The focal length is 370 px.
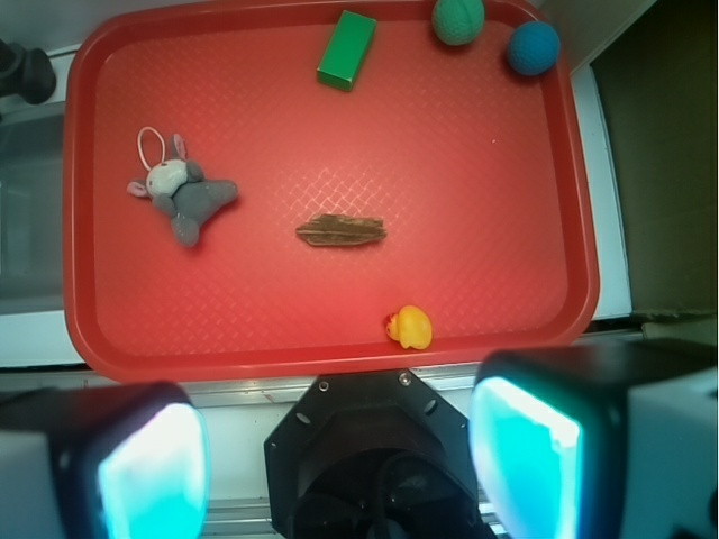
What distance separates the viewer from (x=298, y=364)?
0.276 meters

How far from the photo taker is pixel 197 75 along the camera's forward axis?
0.304 metres

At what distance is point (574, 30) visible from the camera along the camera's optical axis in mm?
277

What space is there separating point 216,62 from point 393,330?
267mm

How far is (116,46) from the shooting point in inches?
11.93

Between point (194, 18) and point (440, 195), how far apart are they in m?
0.254

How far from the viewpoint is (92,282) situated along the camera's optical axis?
0.291 m

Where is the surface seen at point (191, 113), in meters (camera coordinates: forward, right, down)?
(0.302, -0.125, -0.134)

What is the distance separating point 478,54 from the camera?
307 mm

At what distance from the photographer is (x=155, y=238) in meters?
0.296

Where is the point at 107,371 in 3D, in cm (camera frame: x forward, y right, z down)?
(27.5, -18.0, 7.4)

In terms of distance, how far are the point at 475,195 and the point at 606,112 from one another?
5.81 inches

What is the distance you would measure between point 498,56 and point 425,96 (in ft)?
0.250

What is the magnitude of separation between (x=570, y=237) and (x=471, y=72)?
16.1cm

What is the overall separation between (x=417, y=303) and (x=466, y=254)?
0.057 metres

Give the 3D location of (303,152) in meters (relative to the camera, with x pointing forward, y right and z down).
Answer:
(0.301, -0.031, -0.100)

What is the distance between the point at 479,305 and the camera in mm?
294

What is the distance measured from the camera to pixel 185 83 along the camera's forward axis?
11.96 inches
